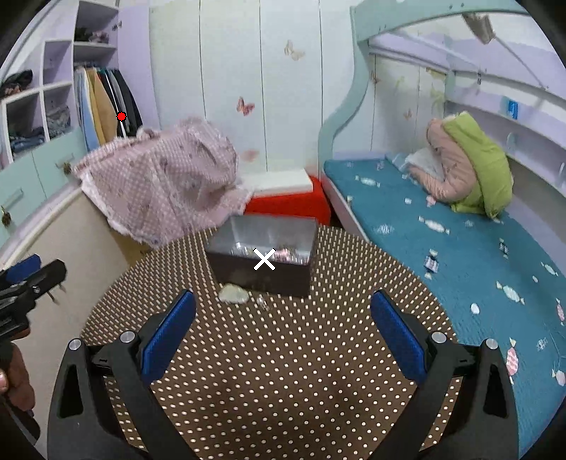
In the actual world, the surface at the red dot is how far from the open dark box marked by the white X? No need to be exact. Just about 136 cm.
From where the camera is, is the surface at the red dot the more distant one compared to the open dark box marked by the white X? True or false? true
